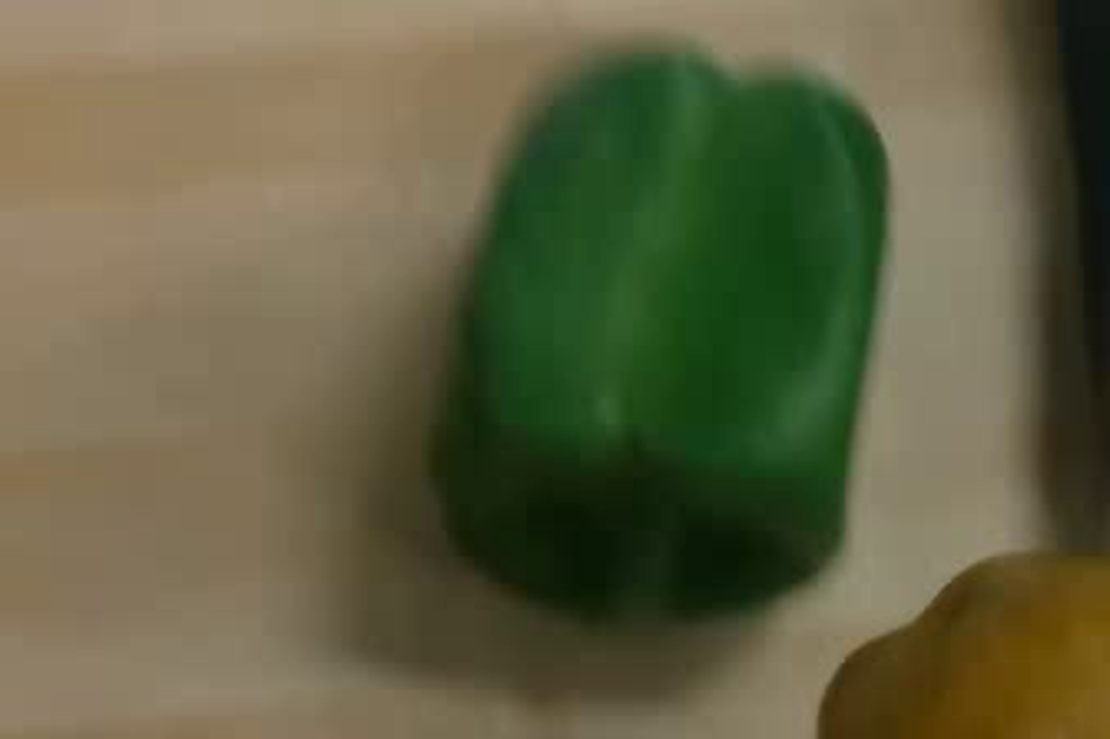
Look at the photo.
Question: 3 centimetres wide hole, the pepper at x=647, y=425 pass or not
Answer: No

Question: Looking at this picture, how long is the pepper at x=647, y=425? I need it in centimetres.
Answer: 8.9 centimetres

